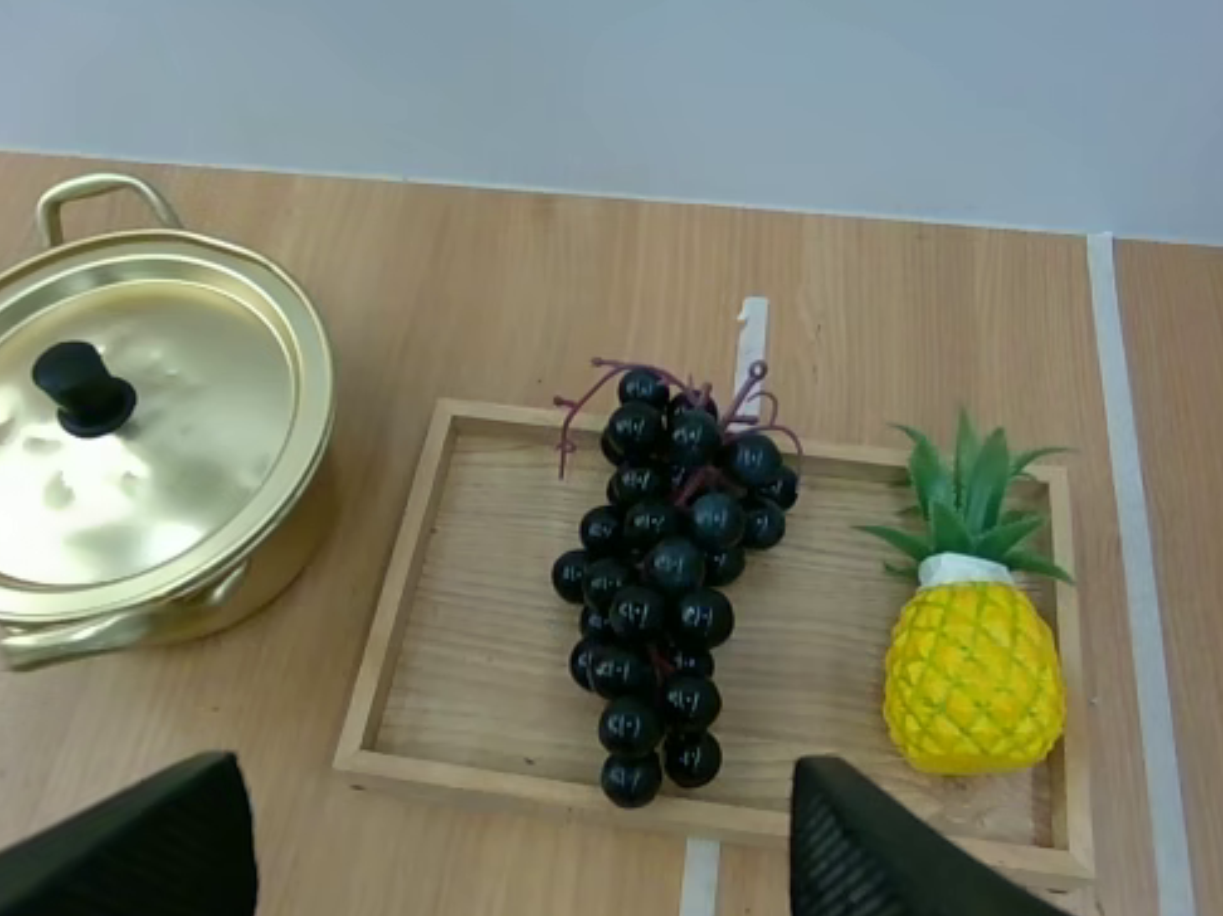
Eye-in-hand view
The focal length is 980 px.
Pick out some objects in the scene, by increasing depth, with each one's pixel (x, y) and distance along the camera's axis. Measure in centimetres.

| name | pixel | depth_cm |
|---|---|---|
| yellow toy pineapple | [975, 683] | 30.7 |
| black grape bunch | [693, 486] | 36.8 |
| wooden tray | [464, 693] | 37.0 |

